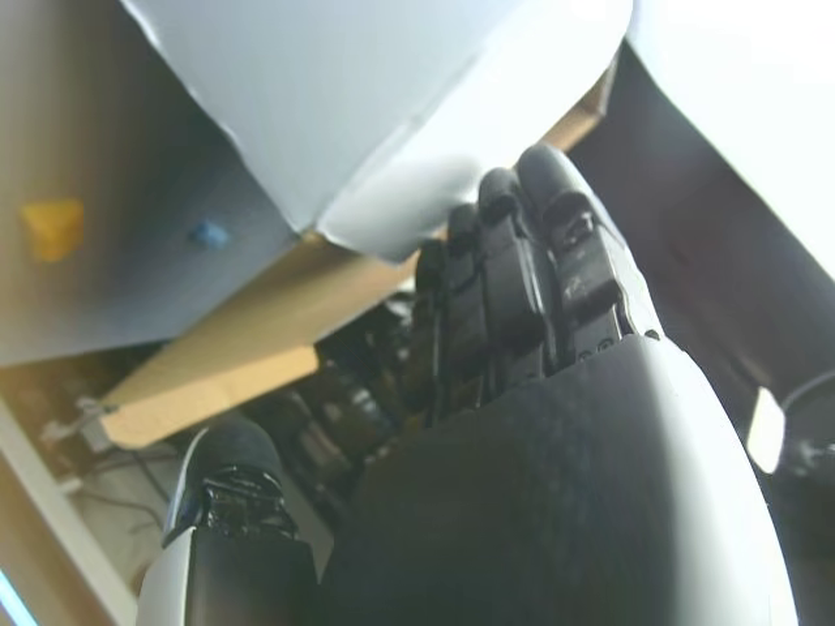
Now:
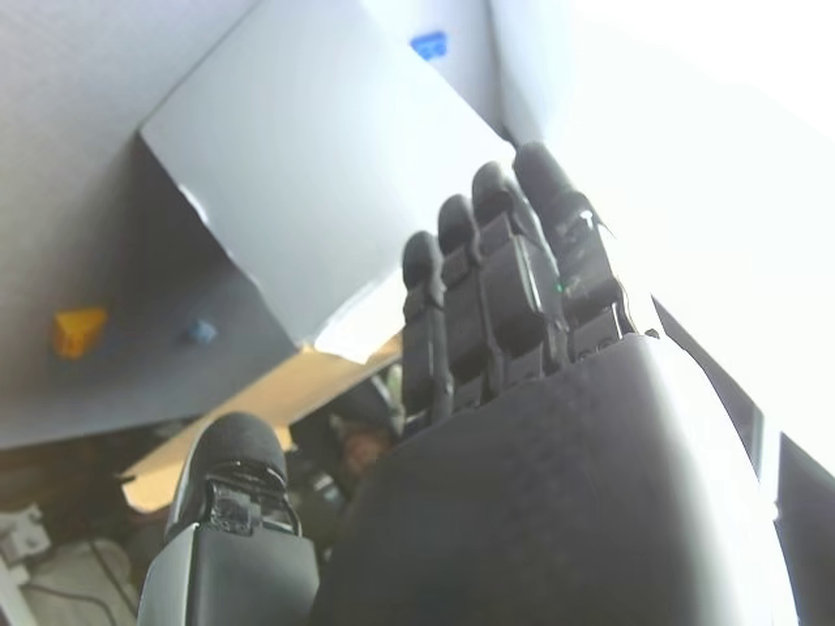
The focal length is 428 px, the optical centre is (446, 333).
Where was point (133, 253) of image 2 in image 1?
[100, 125]
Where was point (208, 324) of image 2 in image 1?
[217, 226]
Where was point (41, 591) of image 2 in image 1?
[91, 498]
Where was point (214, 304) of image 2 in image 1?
[220, 200]
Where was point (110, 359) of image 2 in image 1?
[107, 266]
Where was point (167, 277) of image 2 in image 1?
[153, 161]
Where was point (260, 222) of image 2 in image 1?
[231, 37]
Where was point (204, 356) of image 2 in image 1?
[219, 264]
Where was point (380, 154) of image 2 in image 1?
out of view
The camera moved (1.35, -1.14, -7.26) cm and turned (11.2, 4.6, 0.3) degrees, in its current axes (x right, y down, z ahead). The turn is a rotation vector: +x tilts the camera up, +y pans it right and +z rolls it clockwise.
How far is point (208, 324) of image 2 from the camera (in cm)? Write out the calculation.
Match in image 1: (217, 226)
Lens distortion: small
With the camera's turn undone = (217, 226) rotated by (-11.2, -4.6, -0.3) degrees = (178, 310)
Parallax in x = 178 - 208 = -30 px
Pixels from centre = 178 - 446 = -268 px
Depth = (focal length * move right - pixels from centre * move ahead) / parallax = (428 * 1.35 - (-268) * (-7.26)) / (-30) = (577.8 - 1945.68) / (-30) = -1367.88 / (-30) = 45.6 cm
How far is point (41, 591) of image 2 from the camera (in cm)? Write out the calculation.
Match in image 1: (91, 498)
Lens distortion: too large to triangulate
Estimated depth ~ 59.4 cm
